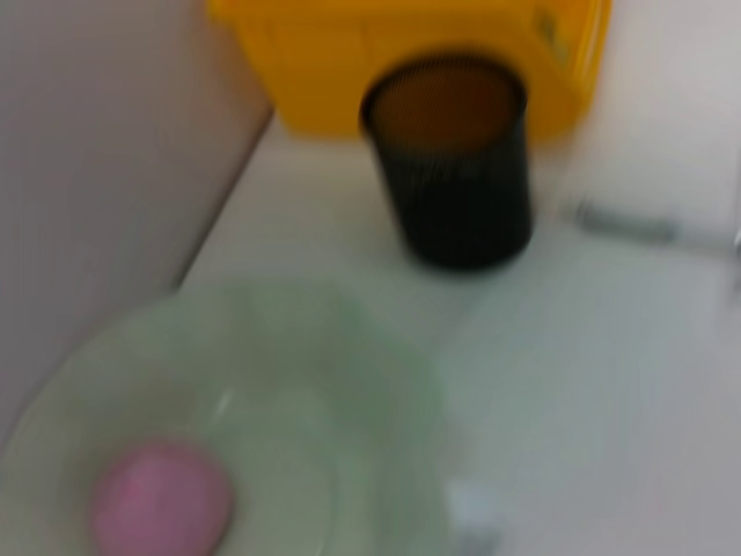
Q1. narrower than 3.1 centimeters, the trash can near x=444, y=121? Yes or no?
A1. No.

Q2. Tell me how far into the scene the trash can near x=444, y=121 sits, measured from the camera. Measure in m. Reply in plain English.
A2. From the lens, the trash can near x=444, y=121 is about 0.391 meters away.

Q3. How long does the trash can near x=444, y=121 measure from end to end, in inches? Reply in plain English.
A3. The real-world length of the trash can near x=444, y=121 comes to approximately 4.5 inches.

